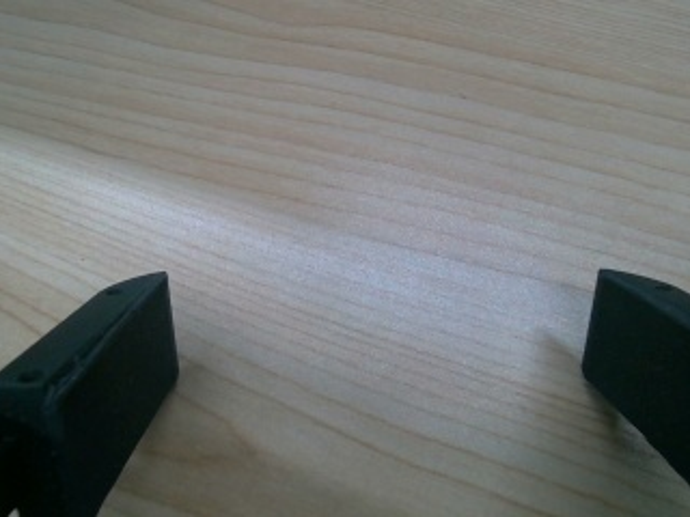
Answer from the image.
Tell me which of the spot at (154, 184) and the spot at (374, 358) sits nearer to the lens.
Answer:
The spot at (374, 358)
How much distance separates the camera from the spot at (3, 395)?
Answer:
57 mm
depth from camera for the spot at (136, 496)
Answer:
105 mm
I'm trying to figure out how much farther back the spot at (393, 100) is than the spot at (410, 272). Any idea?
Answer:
34 mm
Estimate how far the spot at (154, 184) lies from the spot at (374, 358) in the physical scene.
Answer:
89 mm
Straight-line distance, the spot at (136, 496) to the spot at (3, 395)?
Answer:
62 mm
